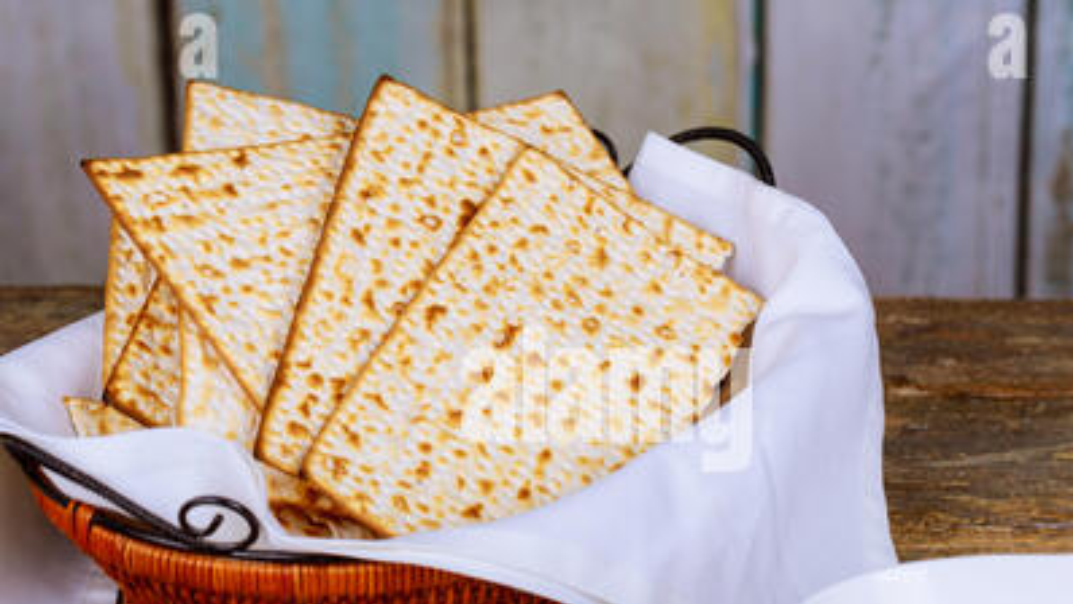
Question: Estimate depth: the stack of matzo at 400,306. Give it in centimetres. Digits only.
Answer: 130

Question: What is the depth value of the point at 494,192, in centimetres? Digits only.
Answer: 133

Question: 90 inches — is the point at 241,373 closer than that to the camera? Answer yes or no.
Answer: Yes.

